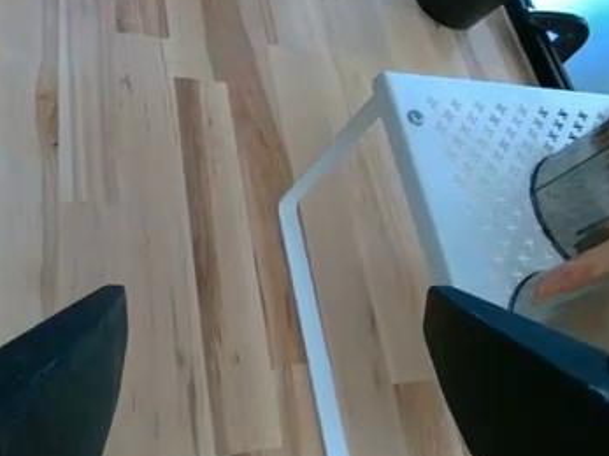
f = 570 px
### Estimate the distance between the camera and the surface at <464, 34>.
Approximately 0.63 m.

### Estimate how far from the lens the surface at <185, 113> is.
It's about 0.43 m away.

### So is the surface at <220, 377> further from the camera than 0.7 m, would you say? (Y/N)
N.

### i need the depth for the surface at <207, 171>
0.42 m.

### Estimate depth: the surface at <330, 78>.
Depth: 0.51 m.

